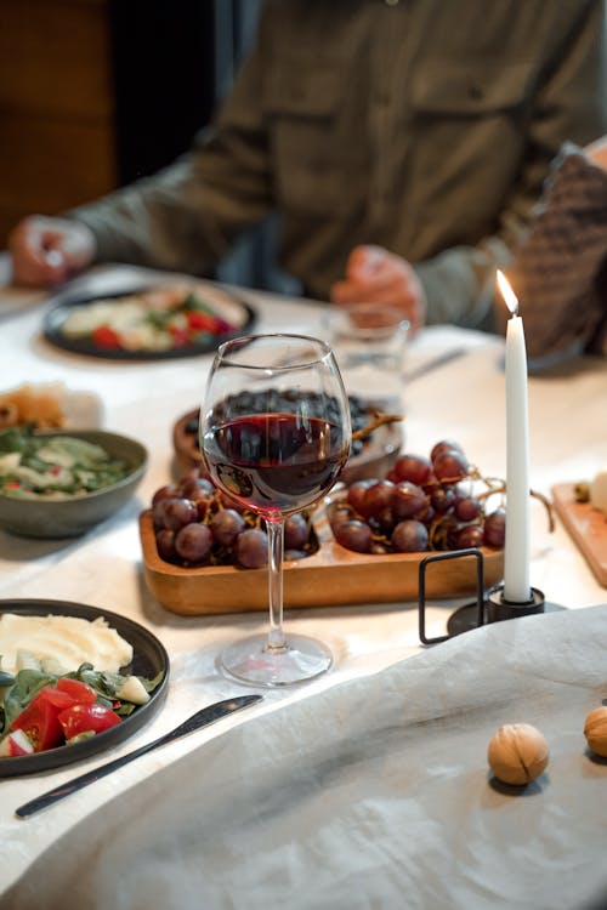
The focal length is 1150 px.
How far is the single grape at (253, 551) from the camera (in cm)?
100.4
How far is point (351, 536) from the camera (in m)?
1.04
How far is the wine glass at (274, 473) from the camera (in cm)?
85.4
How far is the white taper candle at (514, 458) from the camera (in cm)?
84.5
